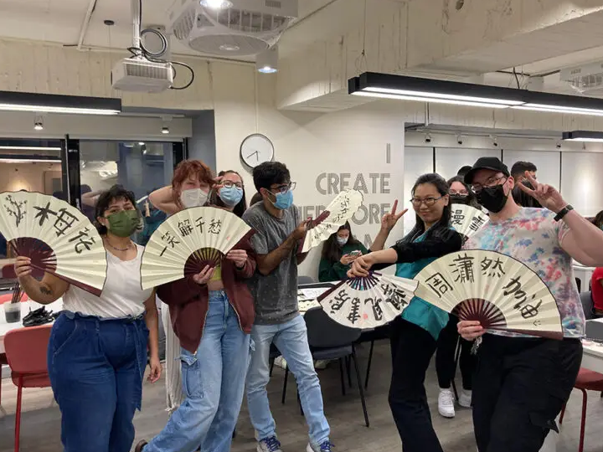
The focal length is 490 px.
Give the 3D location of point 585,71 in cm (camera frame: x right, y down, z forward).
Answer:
(285, -155, 491)

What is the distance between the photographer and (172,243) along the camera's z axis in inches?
85.1

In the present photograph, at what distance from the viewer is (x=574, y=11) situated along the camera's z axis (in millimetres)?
2591

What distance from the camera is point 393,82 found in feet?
10.8

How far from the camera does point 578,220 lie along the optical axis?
5.65 ft

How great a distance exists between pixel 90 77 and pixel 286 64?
6.44ft

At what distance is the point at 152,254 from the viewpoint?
2.11m

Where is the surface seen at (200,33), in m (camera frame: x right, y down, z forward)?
(-0.58, -1.10, 2.81)

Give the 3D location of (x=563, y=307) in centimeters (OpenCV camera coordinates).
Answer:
(99, 31, 185)

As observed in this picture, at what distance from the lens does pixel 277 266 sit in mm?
2689

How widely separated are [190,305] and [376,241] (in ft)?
3.12

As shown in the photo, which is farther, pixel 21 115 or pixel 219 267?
pixel 21 115

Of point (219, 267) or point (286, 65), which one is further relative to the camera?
point (286, 65)

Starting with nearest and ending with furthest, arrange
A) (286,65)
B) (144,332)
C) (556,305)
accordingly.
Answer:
(556,305) < (144,332) < (286,65)

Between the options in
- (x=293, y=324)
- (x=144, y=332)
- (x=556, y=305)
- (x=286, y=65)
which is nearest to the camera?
(x=556, y=305)

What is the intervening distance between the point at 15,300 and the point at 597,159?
9.79 metres

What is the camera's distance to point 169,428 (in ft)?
7.54

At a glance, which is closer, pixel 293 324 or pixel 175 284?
pixel 175 284

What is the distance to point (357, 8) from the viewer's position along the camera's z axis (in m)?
3.78

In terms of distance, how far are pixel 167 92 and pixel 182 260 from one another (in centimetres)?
329

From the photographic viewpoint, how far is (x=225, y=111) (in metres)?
5.24

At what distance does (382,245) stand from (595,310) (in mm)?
1930

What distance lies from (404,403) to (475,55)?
2.33 meters
